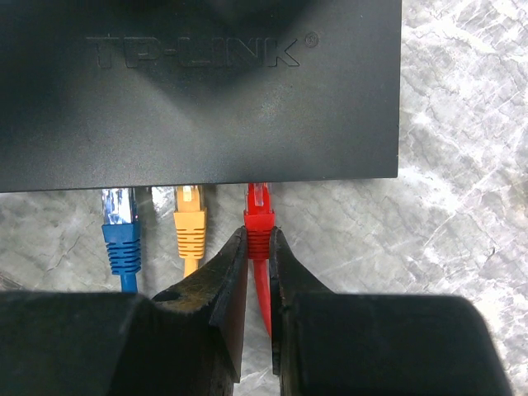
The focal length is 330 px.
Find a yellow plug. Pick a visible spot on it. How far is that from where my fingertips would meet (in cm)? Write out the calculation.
Where the fingertips would meet: pixel (258, 236), depth ≈ 14.9 cm
Yellow plug: pixel (191, 210), depth ≈ 13.8 cm
Forward = object depth − fingertip depth = 13.8 − 14.9 = -1.1 cm
Right of the fingertips ≈ -2.8 cm
Down from the fingertips ≈ -1.2 cm
Straight-line distance = √(forward² + right² + down²) = √((-1.1)² + (-2.8)² + (-1.2)²) = 3.2 cm
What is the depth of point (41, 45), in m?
0.11
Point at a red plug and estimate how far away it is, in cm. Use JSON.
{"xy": [259, 214], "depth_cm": 14.0}
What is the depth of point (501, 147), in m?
0.16
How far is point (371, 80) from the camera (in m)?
0.13
